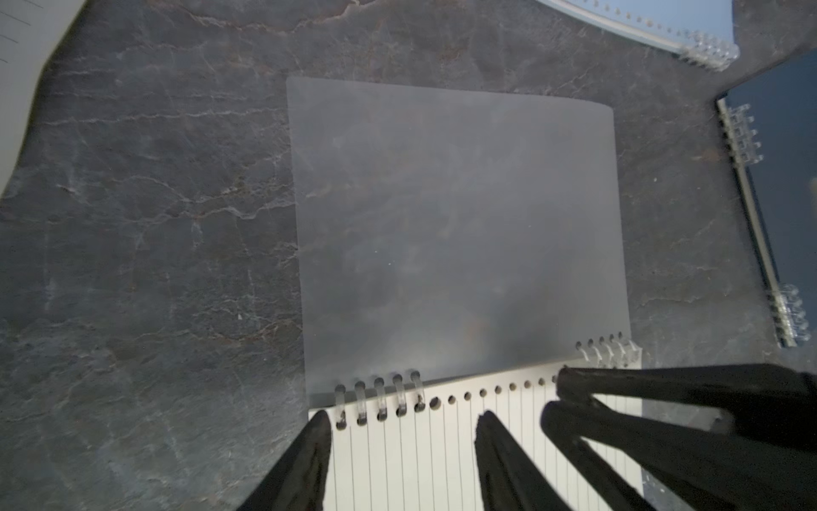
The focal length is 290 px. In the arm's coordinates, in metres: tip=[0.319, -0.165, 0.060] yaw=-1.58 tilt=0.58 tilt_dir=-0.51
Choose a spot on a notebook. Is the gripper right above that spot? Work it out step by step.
Notebook: pixel (687, 27)
Going straight down, the gripper lands at: (374, 366)
Error right in the image ≈ 0.233 m
Error up in the image ≈ 0.213 m
Image right, in the arm's axes = (cos(yaw), sin(yaw)) = (cos(-1.58), sin(-1.58)) = (-0.009, -1.000)
Image up, in the arm's axes = (-sin(yaw), cos(yaw)) = (1.000, -0.009)
Move = error right × image right + error up × image up = 0.233 × (-0.009, -1.000) + 0.213 × (1.000, -0.009) = (0.211, -0.235) m
New position = tip + move = (0.319, -0.165) + (0.211, -0.235) = (0.530, -0.400) m
Length of the move = √(0.211² + (-0.235)²) = 0.316 m
Lined up (within 0.02 m)? 0.316 ≥ 0.02, so no
